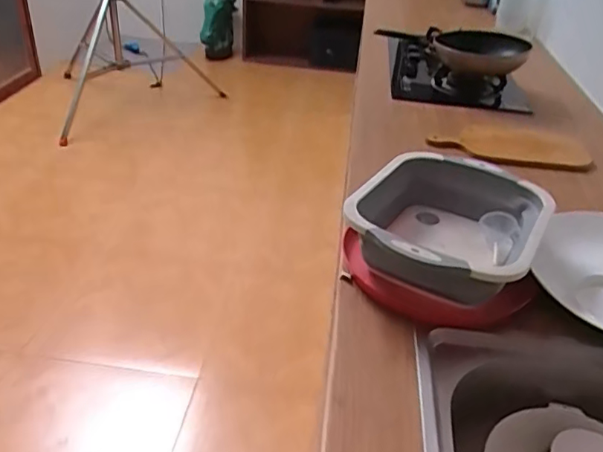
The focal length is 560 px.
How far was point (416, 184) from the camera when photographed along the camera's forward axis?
101.7 cm

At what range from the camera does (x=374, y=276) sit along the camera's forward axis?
891 mm

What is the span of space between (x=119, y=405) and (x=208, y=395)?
10.67 inches

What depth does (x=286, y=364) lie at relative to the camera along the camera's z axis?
5.886ft

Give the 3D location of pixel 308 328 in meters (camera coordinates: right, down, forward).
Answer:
(0.022, 0.345, 1.865)

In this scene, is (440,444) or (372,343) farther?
(372,343)

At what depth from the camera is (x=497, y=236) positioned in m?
0.966

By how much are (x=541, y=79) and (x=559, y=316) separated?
3.400 ft

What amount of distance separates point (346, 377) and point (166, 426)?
109.5 centimetres

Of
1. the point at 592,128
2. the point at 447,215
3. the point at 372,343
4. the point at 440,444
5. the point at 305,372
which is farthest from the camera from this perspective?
the point at 305,372

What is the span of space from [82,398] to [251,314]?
59.8 centimetres

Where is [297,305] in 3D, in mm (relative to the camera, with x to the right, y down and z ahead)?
(-16, 280, 1946)

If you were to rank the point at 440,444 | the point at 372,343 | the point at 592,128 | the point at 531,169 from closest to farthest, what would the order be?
the point at 440,444, the point at 372,343, the point at 531,169, the point at 592,128

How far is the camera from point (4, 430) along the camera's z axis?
1641 mm

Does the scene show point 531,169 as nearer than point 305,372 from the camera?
Yes

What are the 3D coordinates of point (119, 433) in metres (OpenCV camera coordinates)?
(-0.535, 0.610, 1.633)

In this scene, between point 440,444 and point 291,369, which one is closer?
point 440,444

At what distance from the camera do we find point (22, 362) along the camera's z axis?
177.8 cm

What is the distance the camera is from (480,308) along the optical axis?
2.717 feet

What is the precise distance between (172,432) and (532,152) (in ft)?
4.141

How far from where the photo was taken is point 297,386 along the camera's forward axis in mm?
1718

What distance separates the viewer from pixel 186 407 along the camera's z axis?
1722 millimetres

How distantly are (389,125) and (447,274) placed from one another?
0.758 meters
